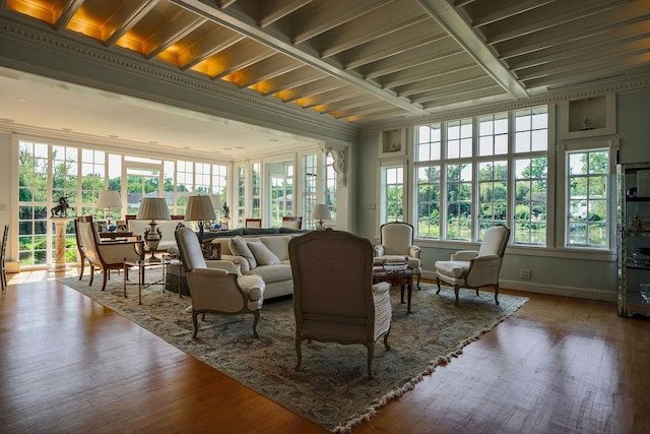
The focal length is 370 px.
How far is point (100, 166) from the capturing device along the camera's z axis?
27.7ft

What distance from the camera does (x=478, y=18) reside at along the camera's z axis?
10.9 feet

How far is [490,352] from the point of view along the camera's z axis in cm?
313

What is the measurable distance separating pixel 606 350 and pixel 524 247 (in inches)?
105

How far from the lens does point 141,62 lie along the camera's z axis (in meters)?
4.11

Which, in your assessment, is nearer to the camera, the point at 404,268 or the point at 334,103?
the point at 404,268

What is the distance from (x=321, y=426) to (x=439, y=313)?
8.49 feet

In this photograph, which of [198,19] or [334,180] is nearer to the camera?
[198,19]

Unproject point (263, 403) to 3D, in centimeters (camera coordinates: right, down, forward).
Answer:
(-38, 115, 228)

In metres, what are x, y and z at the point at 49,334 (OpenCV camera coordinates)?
(-2.64, 1.13, 3.51)

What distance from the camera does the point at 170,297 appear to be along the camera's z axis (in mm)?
5004

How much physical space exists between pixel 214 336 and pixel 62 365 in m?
1.16

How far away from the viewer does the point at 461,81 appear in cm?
493

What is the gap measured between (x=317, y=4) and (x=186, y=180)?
7.61 m

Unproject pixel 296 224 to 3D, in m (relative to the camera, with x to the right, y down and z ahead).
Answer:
(-0.63, 0.15, 8.00)

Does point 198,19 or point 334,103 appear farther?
point 334,103

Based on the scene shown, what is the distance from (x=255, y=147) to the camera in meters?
9.38

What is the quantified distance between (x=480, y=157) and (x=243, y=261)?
4.27 metres

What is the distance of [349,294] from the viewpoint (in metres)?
2.58

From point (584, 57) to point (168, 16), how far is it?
454 cm

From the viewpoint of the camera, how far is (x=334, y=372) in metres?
2.68

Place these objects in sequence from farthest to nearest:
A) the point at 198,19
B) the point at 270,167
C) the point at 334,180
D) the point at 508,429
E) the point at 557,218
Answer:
the point at 270,167 → the point at 334,180 → the point at 557,218 → the point at 198,19 → the point at 508,429

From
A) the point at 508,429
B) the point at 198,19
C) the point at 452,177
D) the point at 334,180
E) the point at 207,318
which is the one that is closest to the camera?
the point at 508,429
